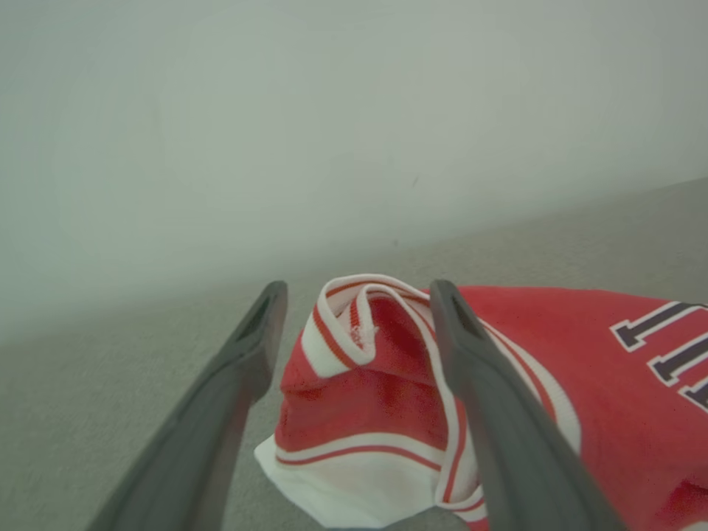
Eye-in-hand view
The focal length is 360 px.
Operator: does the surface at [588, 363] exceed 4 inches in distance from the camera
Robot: Yes
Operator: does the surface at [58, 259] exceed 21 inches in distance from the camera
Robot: No
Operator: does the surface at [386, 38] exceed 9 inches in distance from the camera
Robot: Yes
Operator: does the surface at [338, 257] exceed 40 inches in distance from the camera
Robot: No
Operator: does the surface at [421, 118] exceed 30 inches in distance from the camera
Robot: No
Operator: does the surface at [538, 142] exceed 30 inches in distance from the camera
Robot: No
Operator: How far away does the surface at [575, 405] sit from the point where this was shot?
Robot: Approximately 5.1 inches
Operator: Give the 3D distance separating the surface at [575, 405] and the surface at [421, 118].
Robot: Approximately 14.3 inches
